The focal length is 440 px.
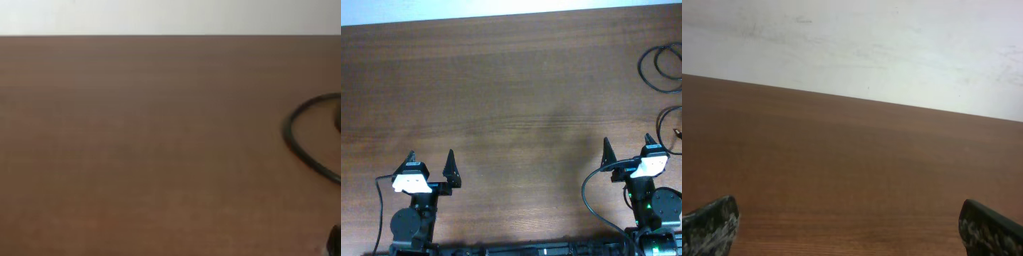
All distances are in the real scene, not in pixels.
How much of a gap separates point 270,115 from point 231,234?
16.9cm

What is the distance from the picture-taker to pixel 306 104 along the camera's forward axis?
1.559ft

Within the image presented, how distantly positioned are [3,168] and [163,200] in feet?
0.464

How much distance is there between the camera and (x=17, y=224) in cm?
32.0

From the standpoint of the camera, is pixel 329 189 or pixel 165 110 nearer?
pixel 329 189

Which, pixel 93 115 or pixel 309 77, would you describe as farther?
pixel 309 77

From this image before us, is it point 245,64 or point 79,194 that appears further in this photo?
point 245,64

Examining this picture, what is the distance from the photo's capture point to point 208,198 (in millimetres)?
355

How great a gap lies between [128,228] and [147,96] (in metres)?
0.189

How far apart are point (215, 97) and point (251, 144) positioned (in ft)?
0.283

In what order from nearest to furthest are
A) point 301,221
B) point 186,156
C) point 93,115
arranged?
point 301,221
point 186,156
point 93,115

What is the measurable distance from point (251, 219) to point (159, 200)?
6.9cm

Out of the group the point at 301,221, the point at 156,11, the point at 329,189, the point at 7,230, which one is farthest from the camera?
the point at 156,11

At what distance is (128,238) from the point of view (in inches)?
12.50

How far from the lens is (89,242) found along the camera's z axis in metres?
0.312

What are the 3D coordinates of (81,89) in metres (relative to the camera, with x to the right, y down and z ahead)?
(-0.101, -0.043, 0.485)

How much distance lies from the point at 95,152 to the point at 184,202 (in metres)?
0.096

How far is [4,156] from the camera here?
1.252ft

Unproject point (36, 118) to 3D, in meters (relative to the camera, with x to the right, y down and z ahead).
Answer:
(-0.136, -0.010, 0.435)

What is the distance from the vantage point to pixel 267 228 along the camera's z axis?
0.334 meters

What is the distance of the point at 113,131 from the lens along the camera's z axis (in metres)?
0.423

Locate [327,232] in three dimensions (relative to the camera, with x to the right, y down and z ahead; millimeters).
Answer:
(110, 73, 334)

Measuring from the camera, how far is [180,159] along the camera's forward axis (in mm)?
393
